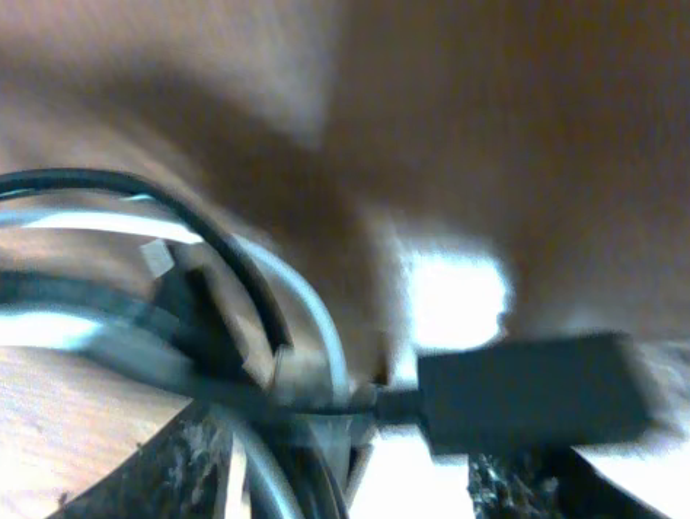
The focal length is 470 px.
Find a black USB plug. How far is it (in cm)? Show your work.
Position in the image: (508, 395)
Opposite edges: (509, 341), (518, 447)
Span in pixels = sqrt((518 - 509)**2 + (447 - 341)**2) = 106 px
Actual span ~ 1.5 cm
Depth = focal length * actual span / span in pixels = 470 * 1.5 / 106 = 6.7 cm
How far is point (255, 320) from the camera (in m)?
0.101
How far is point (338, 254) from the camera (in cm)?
8.8
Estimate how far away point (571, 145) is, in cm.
6.5
